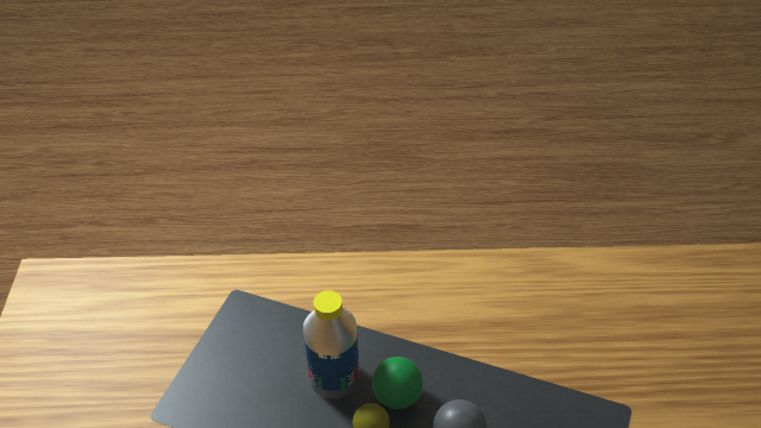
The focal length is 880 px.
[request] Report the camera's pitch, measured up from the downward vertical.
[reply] 45 deg
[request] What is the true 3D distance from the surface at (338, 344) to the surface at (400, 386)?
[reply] 8.3 centimeters
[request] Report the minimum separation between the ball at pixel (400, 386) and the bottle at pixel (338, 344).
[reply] 2.0 centimeters
